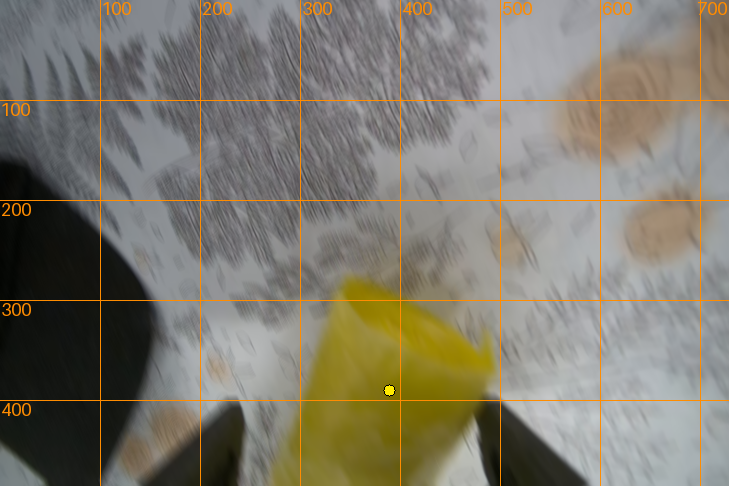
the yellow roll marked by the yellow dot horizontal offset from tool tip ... 0.008 meters right
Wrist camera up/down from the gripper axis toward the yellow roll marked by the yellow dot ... Up
